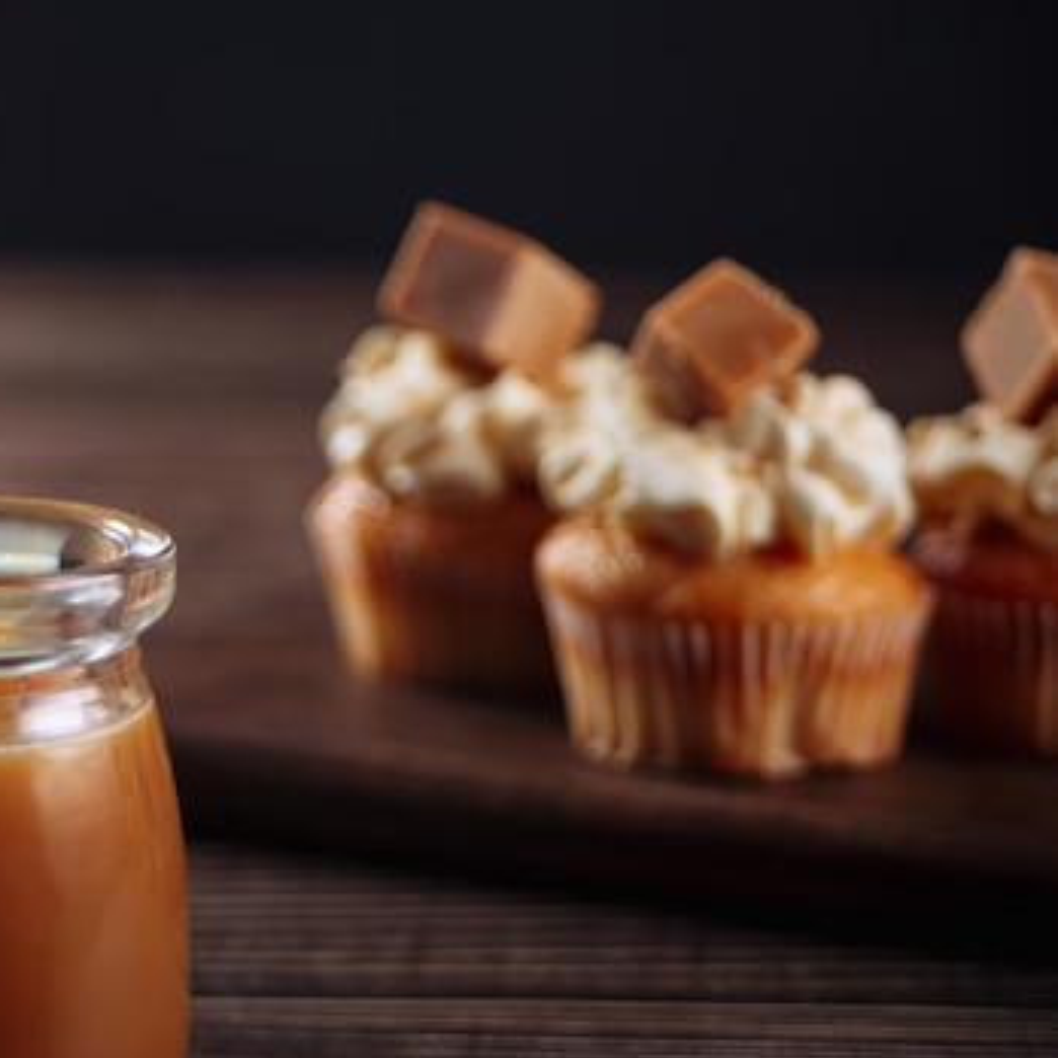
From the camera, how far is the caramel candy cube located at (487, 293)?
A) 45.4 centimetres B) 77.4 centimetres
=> B)
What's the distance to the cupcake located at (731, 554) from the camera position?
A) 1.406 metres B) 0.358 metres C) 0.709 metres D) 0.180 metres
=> C)
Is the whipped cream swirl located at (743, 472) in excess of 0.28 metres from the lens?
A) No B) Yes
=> B)
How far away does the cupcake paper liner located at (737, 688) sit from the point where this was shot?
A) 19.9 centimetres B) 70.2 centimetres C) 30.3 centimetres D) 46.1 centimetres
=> B)
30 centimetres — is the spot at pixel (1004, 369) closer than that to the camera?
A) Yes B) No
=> B)
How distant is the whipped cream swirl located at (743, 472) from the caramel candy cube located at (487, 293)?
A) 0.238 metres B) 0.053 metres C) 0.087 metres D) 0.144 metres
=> C)
